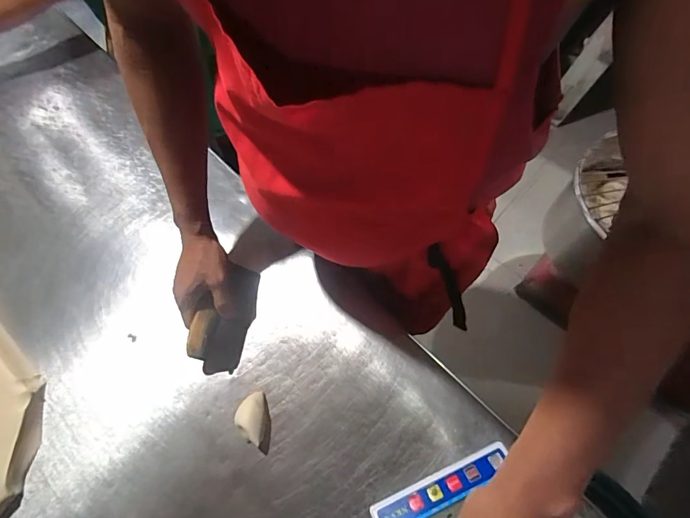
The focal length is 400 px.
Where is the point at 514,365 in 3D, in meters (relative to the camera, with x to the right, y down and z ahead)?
(0.564, 0.354, 1.322)

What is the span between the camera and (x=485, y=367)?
1362 mm

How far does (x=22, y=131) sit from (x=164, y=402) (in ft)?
2.092

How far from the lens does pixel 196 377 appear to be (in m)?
0.566

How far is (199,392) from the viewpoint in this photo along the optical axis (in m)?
0.549

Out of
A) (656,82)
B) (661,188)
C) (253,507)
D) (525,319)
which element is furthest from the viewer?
(525,319)

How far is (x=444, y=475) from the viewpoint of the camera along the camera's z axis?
46.1 cm

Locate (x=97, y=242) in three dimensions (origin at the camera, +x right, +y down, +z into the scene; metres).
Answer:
(-0.408, -0.027, 0.656)

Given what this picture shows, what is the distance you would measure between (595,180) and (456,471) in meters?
1.046

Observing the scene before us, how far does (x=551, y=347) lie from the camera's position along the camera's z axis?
128.8cm

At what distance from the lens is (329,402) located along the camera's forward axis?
21.24 inches

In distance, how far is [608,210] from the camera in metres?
1.112

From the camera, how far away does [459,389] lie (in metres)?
0.532

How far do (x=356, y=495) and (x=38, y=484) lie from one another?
0.411 metres

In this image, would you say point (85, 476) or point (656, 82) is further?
point (85, 476)

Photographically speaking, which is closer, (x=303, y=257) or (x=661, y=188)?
(x=661, y=188)

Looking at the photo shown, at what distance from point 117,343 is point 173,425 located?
152 mm

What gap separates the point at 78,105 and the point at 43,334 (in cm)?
47.6

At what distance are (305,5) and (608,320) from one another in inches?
13.02

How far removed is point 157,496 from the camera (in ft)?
1.637

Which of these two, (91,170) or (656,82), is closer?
(656,82)

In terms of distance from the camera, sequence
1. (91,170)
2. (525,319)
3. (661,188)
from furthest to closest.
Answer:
(525,319) > (91,170) > (661,188)

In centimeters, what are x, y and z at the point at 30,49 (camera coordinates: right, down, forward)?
(-70.6, -47.1, 89.3)
